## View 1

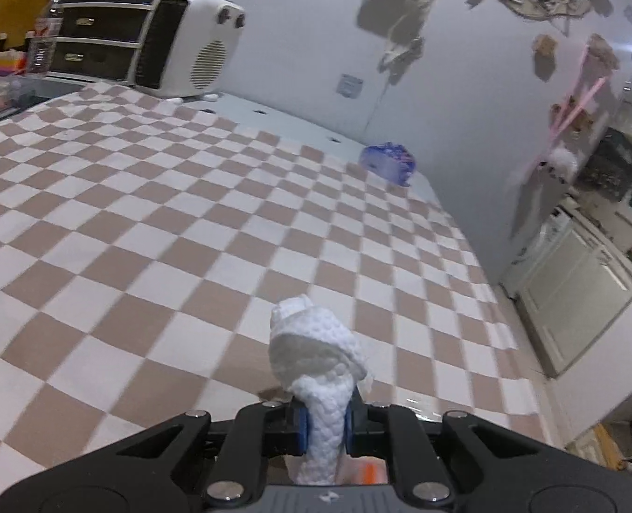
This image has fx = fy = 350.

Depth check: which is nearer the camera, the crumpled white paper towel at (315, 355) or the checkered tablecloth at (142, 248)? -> the crumpled white paper towel
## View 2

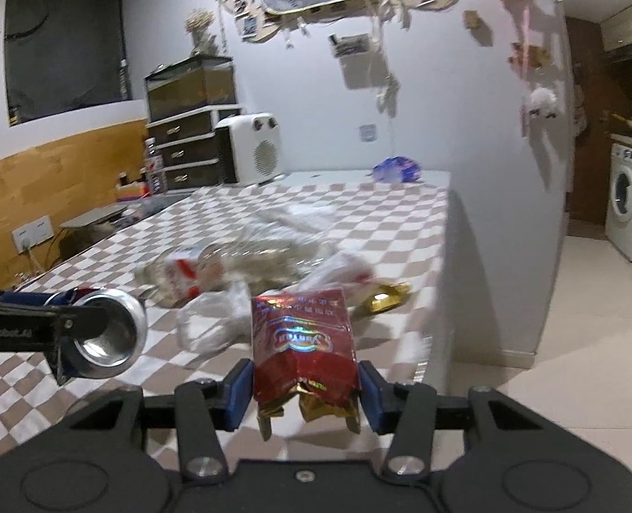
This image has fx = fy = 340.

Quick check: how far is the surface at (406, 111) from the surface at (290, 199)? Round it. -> 0.52 m
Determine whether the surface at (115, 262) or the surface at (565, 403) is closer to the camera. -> the surface at (115, 262)
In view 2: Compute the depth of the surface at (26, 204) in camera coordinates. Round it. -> 0.91 m
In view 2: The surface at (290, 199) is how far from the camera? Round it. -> 0.83 m
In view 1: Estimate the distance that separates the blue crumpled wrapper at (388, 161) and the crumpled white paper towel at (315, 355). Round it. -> 0.55 m
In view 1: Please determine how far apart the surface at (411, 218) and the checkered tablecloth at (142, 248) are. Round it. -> 0.40 m
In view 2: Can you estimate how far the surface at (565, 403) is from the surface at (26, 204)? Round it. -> 2.11 m
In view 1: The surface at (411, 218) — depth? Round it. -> 0.53 m
